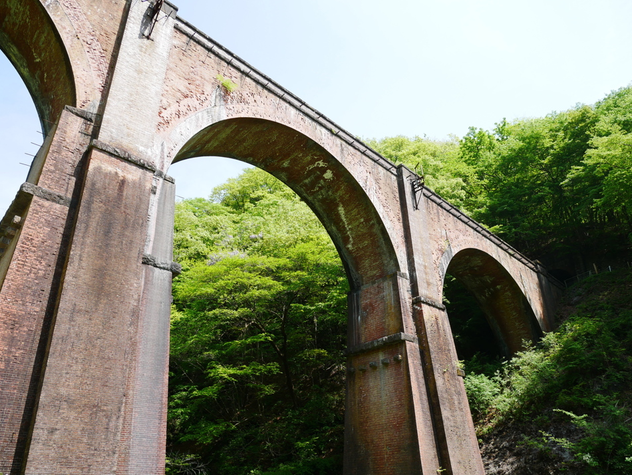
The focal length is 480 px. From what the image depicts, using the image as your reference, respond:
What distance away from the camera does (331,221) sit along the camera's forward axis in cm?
1268

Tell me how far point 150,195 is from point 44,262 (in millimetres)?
1817

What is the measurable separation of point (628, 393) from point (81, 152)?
13.6m

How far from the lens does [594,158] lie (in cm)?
1684

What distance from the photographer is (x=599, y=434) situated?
1092 centimetres

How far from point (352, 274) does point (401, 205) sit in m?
2.38

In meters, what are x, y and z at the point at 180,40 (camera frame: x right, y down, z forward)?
(-2.54, -3.70, 9.04)

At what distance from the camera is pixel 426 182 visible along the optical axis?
78.0 feet

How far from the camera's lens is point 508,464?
1186cm

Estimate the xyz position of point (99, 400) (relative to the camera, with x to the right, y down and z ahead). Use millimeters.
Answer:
(-2483, 1873, 5449)

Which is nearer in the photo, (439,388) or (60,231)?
(60,231)

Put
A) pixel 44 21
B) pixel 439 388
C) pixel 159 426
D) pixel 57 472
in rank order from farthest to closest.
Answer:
pixel 439 388 > pixel 44 21 > pixel 159 426 > pixel 57 472

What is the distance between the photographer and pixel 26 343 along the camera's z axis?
5462mm

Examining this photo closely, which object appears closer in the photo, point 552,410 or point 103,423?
point 103,423

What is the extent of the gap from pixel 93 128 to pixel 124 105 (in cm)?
66

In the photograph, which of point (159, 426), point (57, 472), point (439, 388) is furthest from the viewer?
point (439, 388)

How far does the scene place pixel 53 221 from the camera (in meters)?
6.18

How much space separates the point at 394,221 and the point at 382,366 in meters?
3.83

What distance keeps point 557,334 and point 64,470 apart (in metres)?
16.0

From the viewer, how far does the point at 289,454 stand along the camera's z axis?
13.9m

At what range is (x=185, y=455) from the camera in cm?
1392

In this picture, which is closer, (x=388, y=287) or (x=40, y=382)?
(x=40, y=382)

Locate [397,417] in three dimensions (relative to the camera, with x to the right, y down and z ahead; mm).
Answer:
(1722, 3805, 10150)
